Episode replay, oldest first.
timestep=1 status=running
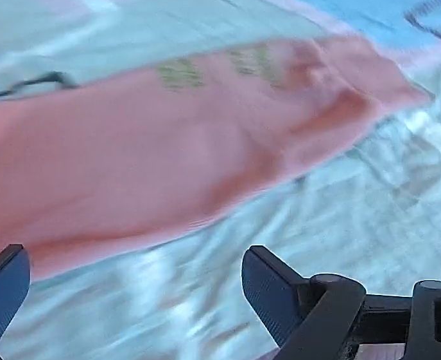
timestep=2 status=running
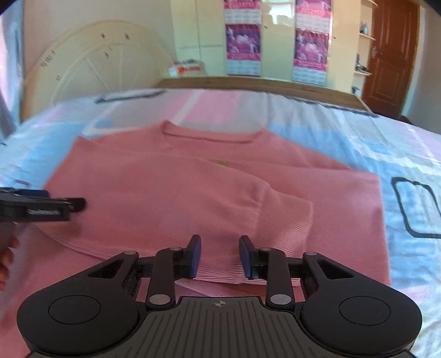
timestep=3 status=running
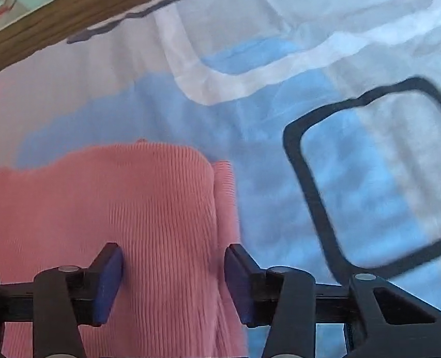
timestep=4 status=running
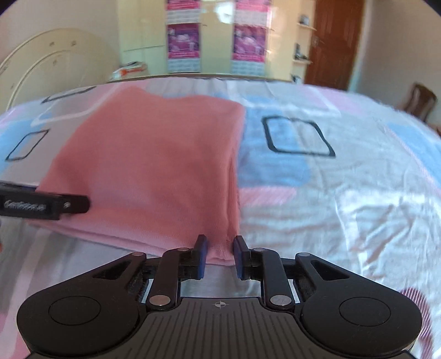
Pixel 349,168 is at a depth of 25.0 cm.
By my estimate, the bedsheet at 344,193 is 21.6 cm from the camera.
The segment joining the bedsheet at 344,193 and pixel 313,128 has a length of 15.3 cm.
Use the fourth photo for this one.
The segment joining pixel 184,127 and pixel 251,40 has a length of 236.6 cm.
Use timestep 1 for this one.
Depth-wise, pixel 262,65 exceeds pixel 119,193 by 8.6 cm.
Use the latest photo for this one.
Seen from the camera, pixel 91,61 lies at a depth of 138.8 cm.
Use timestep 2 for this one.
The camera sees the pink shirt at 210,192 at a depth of 22.9 cm.
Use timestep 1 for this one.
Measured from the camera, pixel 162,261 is 26.7 cm away.
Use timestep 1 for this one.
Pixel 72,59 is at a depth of 41.6 cm.
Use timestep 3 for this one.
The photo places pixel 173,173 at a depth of 16.6 cm.
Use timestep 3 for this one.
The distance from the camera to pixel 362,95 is 22.1 cm.
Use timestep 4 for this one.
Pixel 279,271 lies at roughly 7.5 cm from the camera.
